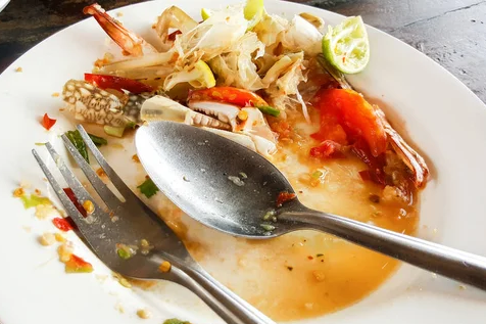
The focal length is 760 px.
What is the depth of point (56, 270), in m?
0.269
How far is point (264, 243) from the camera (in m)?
0.299
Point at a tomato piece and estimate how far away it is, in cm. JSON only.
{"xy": [228, 96], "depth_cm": 34.6}
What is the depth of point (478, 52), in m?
0.409
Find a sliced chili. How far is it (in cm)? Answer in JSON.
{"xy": [116, 83], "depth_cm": 35.0}
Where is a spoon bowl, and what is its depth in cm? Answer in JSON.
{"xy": [214, 179], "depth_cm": 31.2}
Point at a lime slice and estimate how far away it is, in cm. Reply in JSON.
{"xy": [347, 45], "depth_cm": 35.8}
